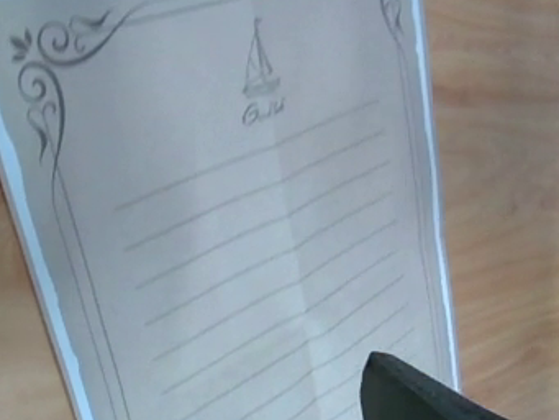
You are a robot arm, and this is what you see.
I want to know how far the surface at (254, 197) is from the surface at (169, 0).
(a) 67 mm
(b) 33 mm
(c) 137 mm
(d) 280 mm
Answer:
a
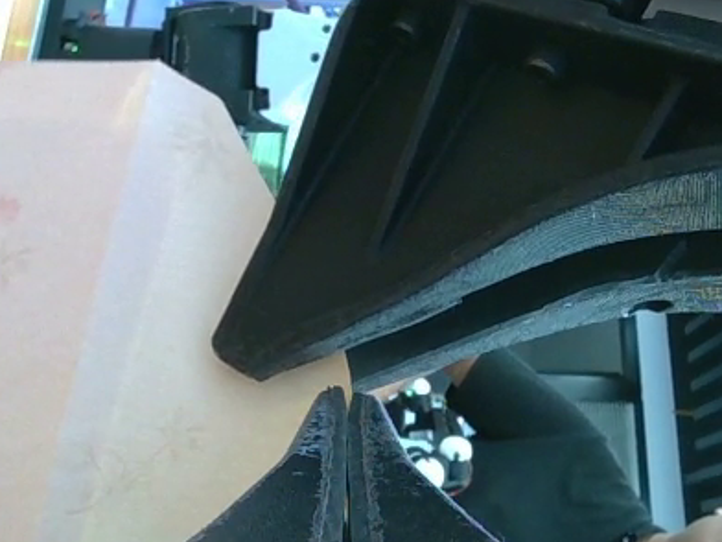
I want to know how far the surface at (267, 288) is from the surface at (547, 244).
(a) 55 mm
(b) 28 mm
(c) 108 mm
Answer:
a
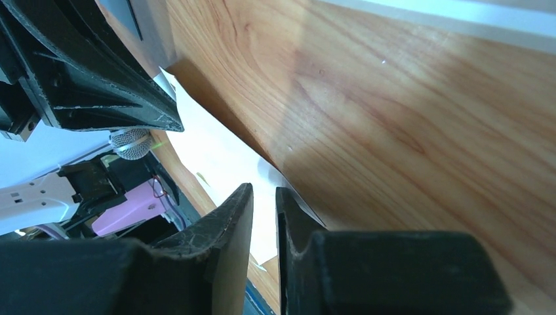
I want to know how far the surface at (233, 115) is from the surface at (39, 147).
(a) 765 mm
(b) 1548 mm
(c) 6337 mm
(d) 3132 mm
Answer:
a
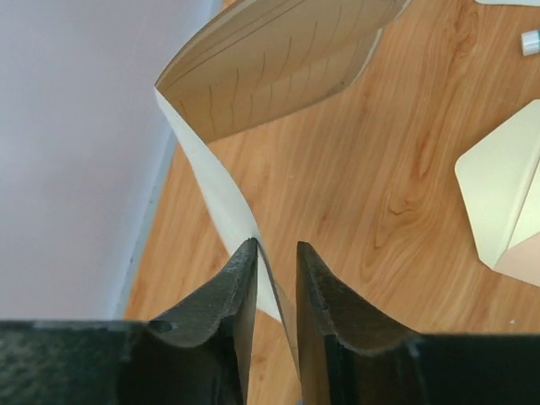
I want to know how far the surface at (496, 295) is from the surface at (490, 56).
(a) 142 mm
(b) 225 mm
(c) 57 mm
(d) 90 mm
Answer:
b
